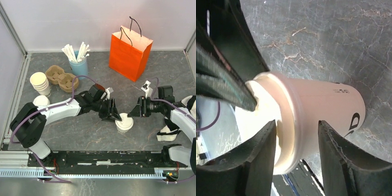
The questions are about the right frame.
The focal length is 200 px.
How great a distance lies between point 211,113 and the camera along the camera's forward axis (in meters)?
0.69

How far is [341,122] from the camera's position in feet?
0.61

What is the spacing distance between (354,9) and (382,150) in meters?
0.16

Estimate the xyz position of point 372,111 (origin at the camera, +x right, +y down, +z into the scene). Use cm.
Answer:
(8.6, 1.5, 21.5)

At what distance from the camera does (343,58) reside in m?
0.24

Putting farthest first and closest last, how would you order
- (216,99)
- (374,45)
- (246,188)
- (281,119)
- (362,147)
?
(362,147), (374,45), (216,99), (281,119), (246,188)

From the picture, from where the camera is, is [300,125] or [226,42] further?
[226,42]

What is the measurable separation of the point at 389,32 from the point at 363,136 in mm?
115

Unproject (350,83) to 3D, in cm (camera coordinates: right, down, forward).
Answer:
(6.8, -1.7, 23.4)

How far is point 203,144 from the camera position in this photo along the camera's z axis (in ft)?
2.71

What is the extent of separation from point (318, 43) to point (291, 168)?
178 millimetres

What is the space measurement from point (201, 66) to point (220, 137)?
1.730 feet

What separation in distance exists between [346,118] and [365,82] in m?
0.05

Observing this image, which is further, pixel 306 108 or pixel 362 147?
pixel 362 147

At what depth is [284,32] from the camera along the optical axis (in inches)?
12.98

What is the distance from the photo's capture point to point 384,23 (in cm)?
19.6

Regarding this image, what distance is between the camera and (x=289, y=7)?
313mm

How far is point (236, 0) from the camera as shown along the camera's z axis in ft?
0.59

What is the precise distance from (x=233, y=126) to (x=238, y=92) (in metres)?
0.41

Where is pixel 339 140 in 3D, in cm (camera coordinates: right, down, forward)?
(2.3, 2.2, 10.0)

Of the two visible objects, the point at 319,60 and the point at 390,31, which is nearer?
the point at 390,31

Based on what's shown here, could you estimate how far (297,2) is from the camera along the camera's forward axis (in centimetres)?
29.7

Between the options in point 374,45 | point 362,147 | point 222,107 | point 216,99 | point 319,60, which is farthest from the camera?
point 222,107
